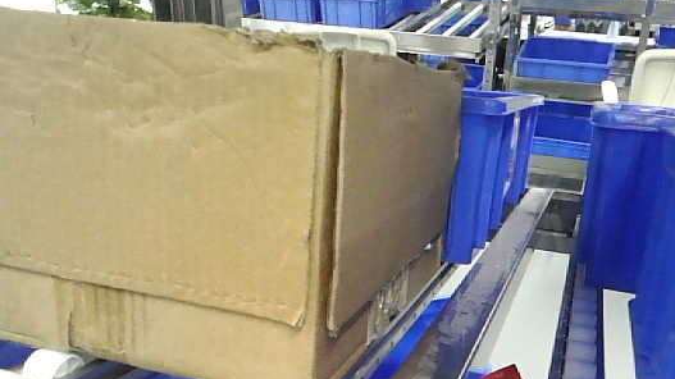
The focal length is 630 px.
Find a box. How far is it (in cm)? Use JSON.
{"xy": [191, 191], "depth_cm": 33.1}
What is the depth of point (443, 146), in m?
0.544
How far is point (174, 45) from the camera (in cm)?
31.0
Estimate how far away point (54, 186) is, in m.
0.349
